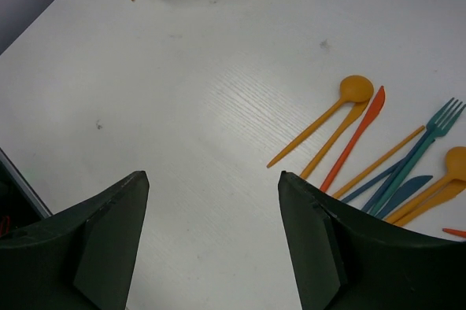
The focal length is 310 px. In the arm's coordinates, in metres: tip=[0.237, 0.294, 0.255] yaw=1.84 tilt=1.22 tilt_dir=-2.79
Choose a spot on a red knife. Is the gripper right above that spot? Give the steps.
Red knife: at (360, 132)
Spot straight below the gripper: (258, 221)
Gap right in the image ≈ 0.132 m
Gap up in the image ≈ 0.105 m
Image right, in the arm's axes = (cos(yaw), sin(yaw)) = (cos(1.84), sin(1.84)) = (-0.266, 0.964)
Image up, in the arm's axes = (-sin(yaw), cos(yaw)) = (-0.964, -0.266)
Move = gap right × image right + gap up × image up = 0.132 × (-0.266, 0.964) + 0.105 × (-0.964, -0.266) = (-0.136, 0.099) m
New position = tip + move = (0.237, 0.294) + (-0.136, 0.099) = (0.101, 0.393) m
Distance to move = √((-0.136)² + 0.099²) = 0.168 m
Lined up (within 0.02 m)? 0.168 ≥ 0.02, so no
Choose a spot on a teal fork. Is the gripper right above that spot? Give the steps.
Teal fork: at (433, 127)
Spot straight below the gripper: (258, 221)
Gap right in the image ≈ 0.215 m
Gap up in the image ≈ 0.105 m
Image right, in the arm's axes = (cos(yaw), sin(yaw)) = (cos(1.84), sin(1.84)) = (-0.266, 0.964)
Image up, in the arm's axes = (-sin(yaw), cos(yaw)) = (-0.964, -0.266)
Move = gap right × image right + gap up × image up = 0.215 × (-0.266, 0.964) + 0.105 × (-0.964, -0.266) = (-0.158, 0.179) m
New position = tip + move = (0.237, 0.294) + (-0.158, 0.179) = (0.079, 0.473) m
Distance to move = √((-0.158)² + 0.179²) = 0.239 m
Lined up (within 0.02 m)? 0.239 ≥ 0.02, so no
